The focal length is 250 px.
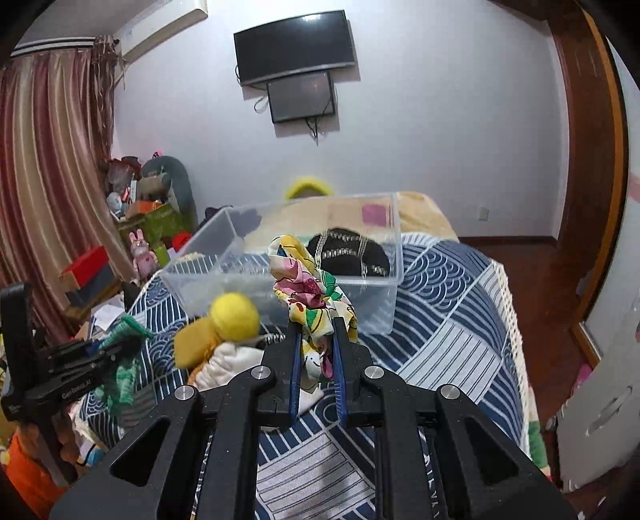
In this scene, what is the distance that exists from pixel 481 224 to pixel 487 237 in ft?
0.43

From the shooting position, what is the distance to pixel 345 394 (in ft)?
0.23

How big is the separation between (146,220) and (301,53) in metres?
1.43

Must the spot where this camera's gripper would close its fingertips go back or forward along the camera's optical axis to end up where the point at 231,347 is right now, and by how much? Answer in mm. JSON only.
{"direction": "forward", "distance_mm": 70}

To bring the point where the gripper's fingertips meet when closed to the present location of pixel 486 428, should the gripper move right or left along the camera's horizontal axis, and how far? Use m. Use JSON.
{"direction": "right", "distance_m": 0.047}

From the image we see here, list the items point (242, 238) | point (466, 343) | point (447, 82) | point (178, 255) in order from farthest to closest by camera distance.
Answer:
1. point (447, 82)
2. point (242, 238)
3. point (178, 255)
4. point (466, 343)

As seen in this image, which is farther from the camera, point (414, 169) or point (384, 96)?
point (414, 169)

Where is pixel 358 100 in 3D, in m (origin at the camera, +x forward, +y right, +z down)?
(1.243, 0.273, -1.006)

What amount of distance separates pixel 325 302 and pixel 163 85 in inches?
84.17

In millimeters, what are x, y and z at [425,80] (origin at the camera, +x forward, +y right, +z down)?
(1087, 691, -1144)

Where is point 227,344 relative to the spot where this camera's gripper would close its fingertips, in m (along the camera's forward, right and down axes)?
(0.070, -0.076, 0.032)

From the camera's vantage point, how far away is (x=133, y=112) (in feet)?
4.45

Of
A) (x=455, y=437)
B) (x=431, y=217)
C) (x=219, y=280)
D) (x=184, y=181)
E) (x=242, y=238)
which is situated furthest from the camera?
(x=184, y=181)

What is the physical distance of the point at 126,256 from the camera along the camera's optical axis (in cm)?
146.1

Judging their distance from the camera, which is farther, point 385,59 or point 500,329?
point 385,59

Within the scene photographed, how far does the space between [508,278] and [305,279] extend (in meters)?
1.71

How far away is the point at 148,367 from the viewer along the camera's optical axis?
24.0cm

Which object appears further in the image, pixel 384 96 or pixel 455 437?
pixel 384 96

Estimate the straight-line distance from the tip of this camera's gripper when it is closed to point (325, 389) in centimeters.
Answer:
9.2

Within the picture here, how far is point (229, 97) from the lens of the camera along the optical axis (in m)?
1.31

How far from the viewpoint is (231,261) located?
36.5 cm

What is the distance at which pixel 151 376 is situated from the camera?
0.23 m

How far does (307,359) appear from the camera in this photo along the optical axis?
3.99 inches

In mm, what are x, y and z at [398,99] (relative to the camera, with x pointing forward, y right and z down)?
(1198, 519, -1014)

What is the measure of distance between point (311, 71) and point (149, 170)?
1.38 meters

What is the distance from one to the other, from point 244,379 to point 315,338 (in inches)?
1.51

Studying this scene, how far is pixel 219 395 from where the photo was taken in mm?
70
